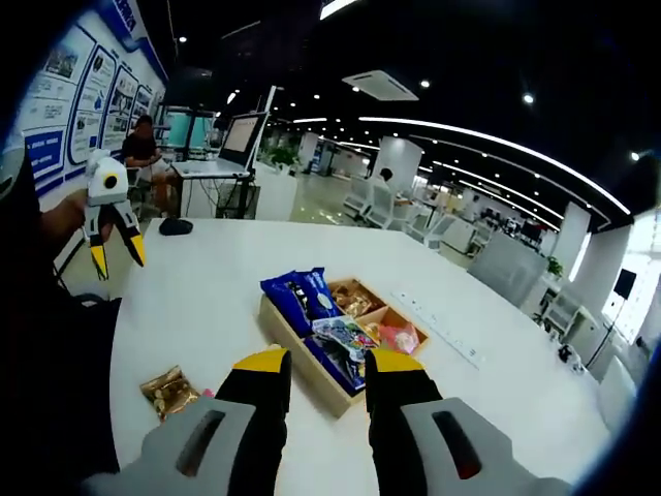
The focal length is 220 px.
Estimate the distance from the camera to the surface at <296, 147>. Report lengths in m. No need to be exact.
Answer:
4.9 m
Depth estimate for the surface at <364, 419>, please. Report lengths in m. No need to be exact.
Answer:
0.2 m
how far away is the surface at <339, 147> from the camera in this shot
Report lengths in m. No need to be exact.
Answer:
4.9 m
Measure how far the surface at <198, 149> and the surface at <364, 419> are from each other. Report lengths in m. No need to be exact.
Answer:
1.9 m
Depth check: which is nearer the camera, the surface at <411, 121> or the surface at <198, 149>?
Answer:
the surface at <198, 149>
